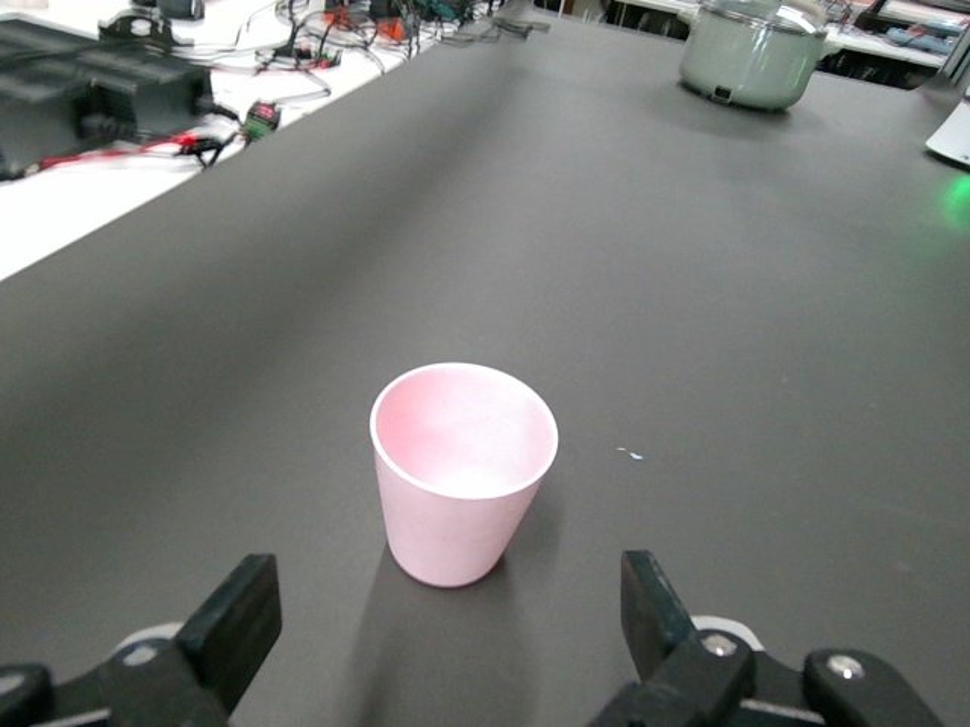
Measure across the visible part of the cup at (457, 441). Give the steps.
Physical size: about 9.7 cm
Edges: (396, 559), (495, 370)
Size in the image = sqrt((495 - 396)^2 + (559 - 370)^2) = 213 px
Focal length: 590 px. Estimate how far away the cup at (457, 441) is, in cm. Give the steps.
Distance from the camera = focal length * physical size / size in the image = 590 * 9.7 / 213 = 26.9 cm
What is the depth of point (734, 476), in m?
0.355
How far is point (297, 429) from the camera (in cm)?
33.2
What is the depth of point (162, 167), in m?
0.562
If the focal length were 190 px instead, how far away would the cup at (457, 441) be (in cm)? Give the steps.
Distance from the camera = focal length * physical size / size in the image = 190 * 9.7 / 213 = 8.7 cm
